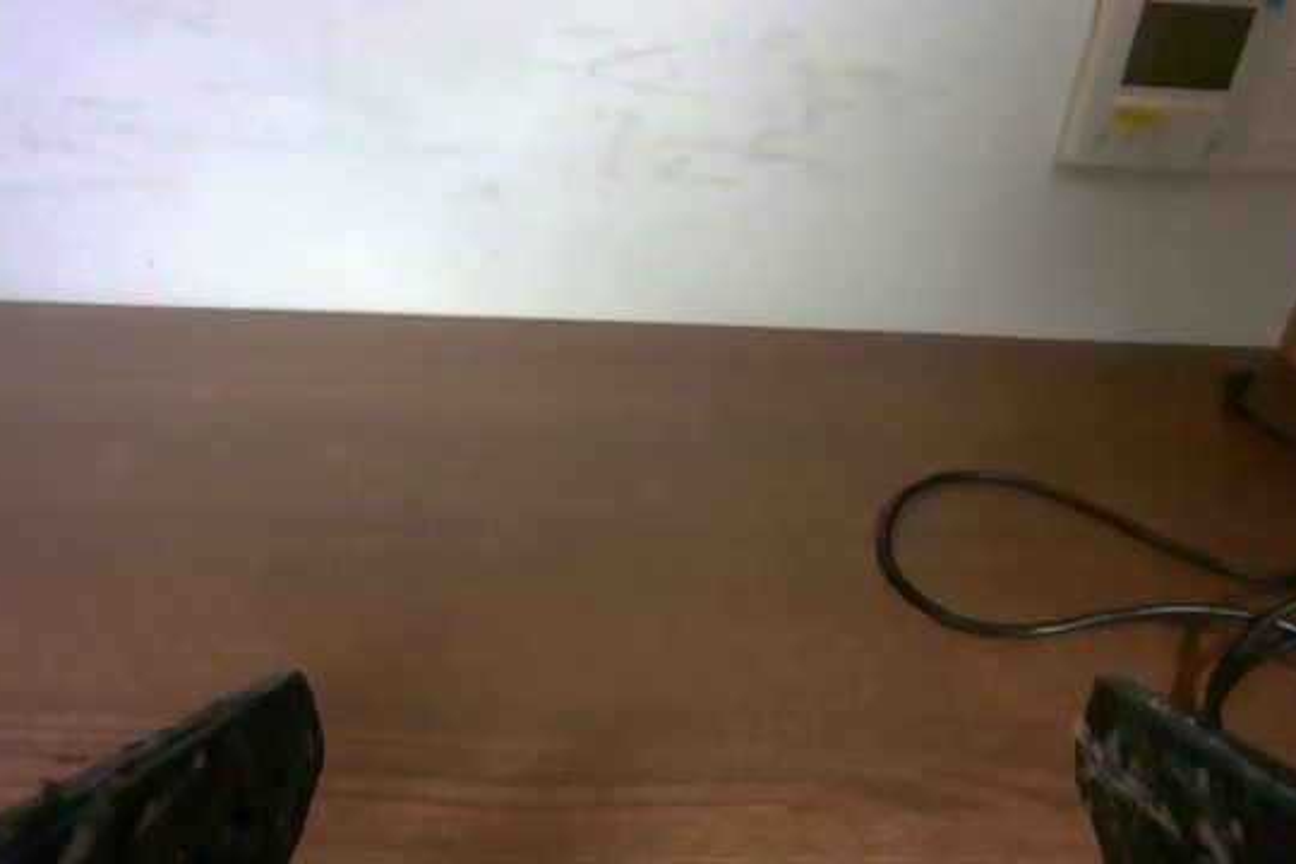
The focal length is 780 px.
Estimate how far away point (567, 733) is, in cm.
28.6
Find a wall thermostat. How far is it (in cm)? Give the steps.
Location: (1215, 73)
Endpoints: (1078, 85), (1275, 85)
Span in pixels = 1275 − 1078 = 197 px
Physical span ≈ 14.4 cm
Distance = focal length × physical span ÷ span in pixels = 780 × 14.4 ÷ 197 = 57.0 cm
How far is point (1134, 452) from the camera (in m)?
0.489
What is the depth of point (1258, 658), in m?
0.336
